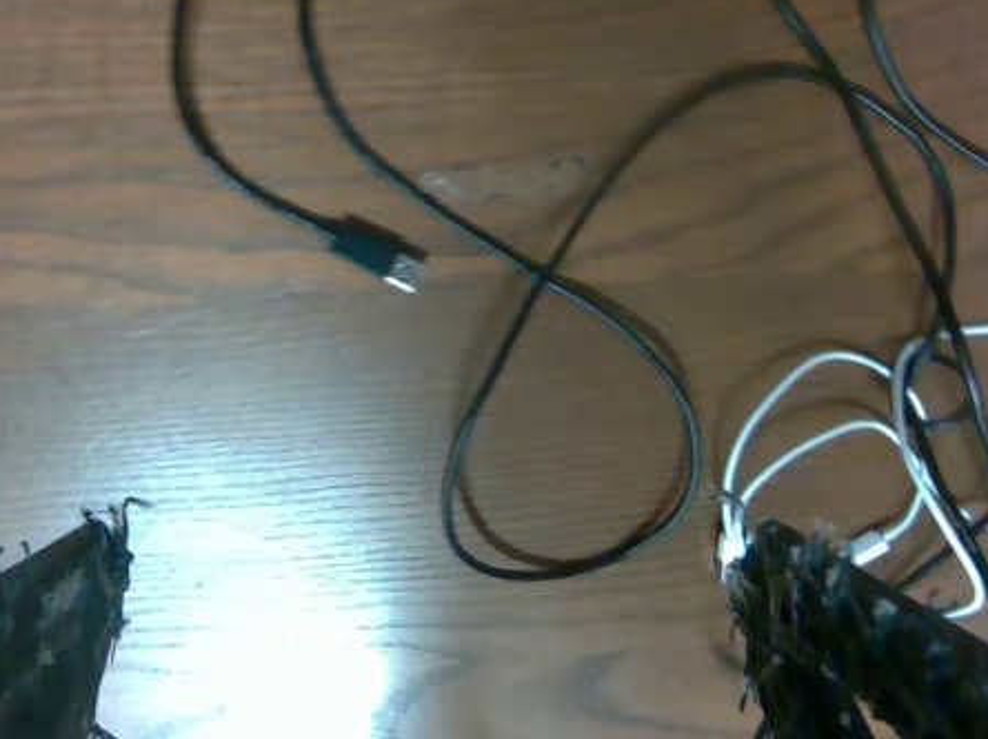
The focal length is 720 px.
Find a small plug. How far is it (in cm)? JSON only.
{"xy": [367, 243], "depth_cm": 30.4}
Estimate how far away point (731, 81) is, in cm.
31.1
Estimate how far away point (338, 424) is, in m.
0.32
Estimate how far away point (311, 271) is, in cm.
31.0
